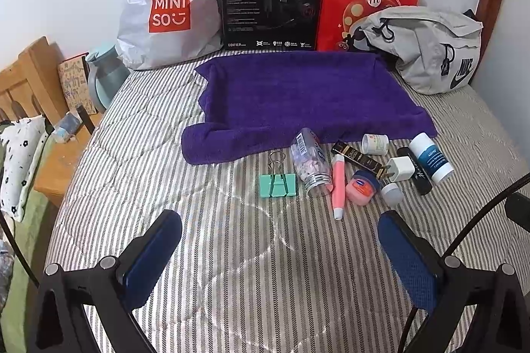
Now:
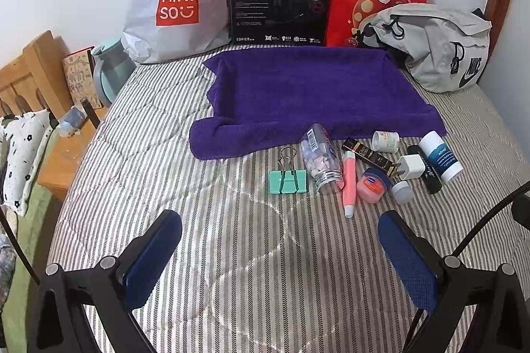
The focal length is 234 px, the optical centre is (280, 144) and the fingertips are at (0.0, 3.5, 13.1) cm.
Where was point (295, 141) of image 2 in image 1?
[285, 145]
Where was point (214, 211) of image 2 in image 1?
[206, 215]
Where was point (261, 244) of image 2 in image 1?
[251, 246]
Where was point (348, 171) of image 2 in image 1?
[337, 174]
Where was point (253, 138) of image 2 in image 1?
[243, 143]
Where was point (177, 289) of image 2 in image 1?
[171, 291]
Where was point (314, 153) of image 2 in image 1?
[304, 157]
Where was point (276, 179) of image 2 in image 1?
[266, 183]
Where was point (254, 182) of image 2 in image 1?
[245, 186]
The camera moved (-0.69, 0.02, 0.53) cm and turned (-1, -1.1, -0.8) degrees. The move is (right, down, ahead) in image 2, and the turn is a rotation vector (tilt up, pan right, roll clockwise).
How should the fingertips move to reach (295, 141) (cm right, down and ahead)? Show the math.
In image 1: (285, 145)
Lens distortion: small
Corrected for the turn = (285, 145) rotated by (1, 1.1, 0.8) degrees = (290, 141)
Parallax in x = 290 - 295 = -5 px, too small to triangulate
Estimated depth: about 30.3 cm
Right of the camera = (x - centre x) * depth / focal length = (295 - 280) * 30.3 / 234 = 1.9 cm
Down from the camera = (y - centre y) * depth / focal length = (141 - 144) * 30.3 / 234 = -0.4 cm
From the fingertips = (right, down, depth) - fingertips = (1.9, -0.4, 30.3) - (0.0, 3.5, 13.1) = (1.9, -3.9, 17.2) cm
Between the fingers? no
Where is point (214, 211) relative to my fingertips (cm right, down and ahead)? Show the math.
In image 1: (206, 215)
Lens distortion: small
Corrected for the turn = (206, 215) rotated by (1, 1.1, 0.8) degrees = (210, 209)
Parallax in x = 210 - 214 = -4 px, too small to triangulate
Estimated depth: about 24.5 cm
Right of the camera: about -7.4 cm
Down from the camera: about 7.5 cm
From the fingertips = (right, down, depth) - fingertips = (-7.4, 7.5, 24.5) - (0.0, 3.5, 13.1) = (-7.4, 4.0, 11.4) cm
Between the fingers? no
